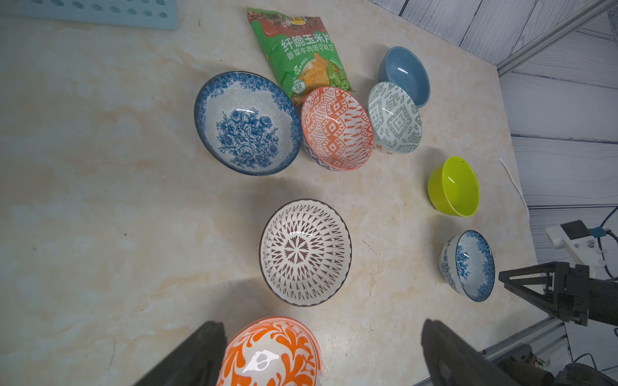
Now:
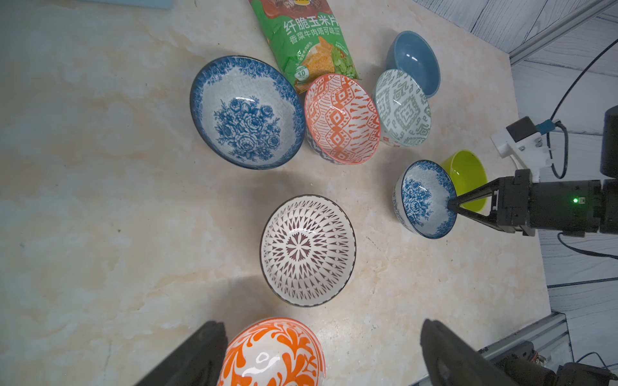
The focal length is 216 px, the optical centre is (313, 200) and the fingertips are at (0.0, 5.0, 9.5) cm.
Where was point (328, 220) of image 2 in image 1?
[325, 223]
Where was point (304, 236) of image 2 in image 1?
[302, 240]
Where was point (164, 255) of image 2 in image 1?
[167, 258]
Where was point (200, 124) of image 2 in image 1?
[203, 134]
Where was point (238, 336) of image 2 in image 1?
[237, 335]
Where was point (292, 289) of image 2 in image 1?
[291, 290]
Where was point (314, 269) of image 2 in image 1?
[311, 271]
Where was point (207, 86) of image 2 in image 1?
[210, 99]
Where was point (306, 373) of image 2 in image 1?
[305, 372]
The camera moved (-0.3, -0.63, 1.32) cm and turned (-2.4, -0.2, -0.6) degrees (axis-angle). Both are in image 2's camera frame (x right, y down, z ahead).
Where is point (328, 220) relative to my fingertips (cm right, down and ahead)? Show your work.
In image 1: (325, 223)
Lens distortion: small
With the camera's turn undone = (325, 223) rotated by (2.4, 0.2, 0.6) degrees = (326, 214)
Shift in y = 214 - 220 = -6 px, too small to triangulate
Estimated depth ≈ 27.5 cm
Right of the camera = (x - centre x) * depth / focal length = (328 - 313) * 27.5 / 216 = 1.9 cm
Down from the camera = (y - centre y) * depth / focal length = (220 - 200) * 27.5 / 216 = 2.5 cm
Offset = (right, down, depth) - fingertips = (1.9, 2.5, 27.5) - (0.0, 5.0, 9.5) = (1.9, -2.5, 18.0) cm
Would the fingertips close on that exact spot? no
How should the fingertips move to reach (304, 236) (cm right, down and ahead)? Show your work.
In image 1: (302, 240)
Lens distortion: small
With the camera's turn undone = (302, 240) rotated by (2.4, 0.2, 0.6) degrees = (302, 231)
Shift in y = 231 - 236 = -5 px, too small to triangulate
Estimated depth ≈ 28.3 cm
Right of the camera ≈ -1.2 cm
Down from the camera ≈ 4.5 cm
Offset = (right, down, depth) - fingertips = (-1.2, 4.5, 28.3) - (0.0, 5.0, 9.5) = (-1.2, -0.5, 18.8) cm
Would the fingertips close on that exact spot? no
